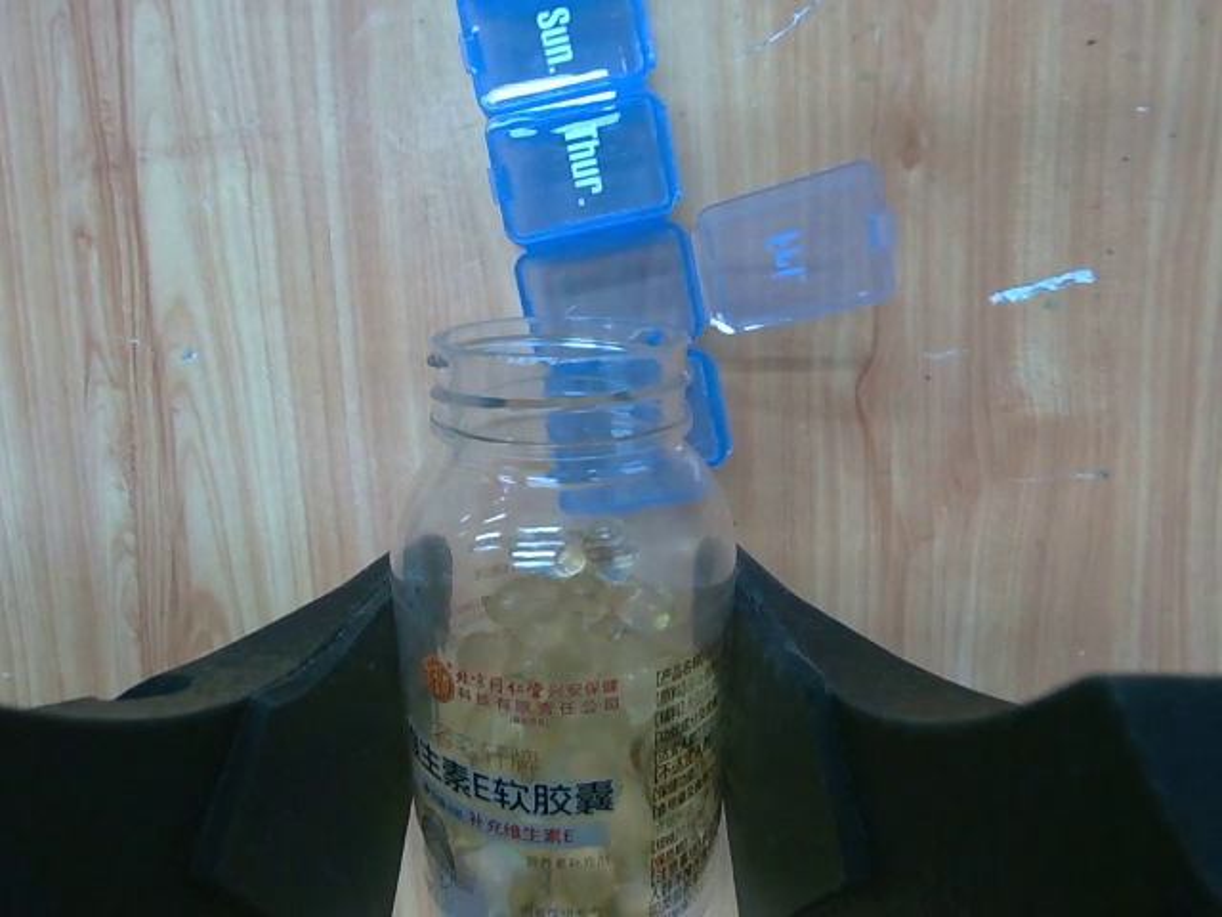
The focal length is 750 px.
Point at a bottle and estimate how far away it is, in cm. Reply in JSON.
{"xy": [562, 562], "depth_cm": 9.0}
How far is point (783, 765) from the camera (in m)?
0.08
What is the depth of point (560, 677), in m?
0.09
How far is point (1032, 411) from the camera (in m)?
0.19
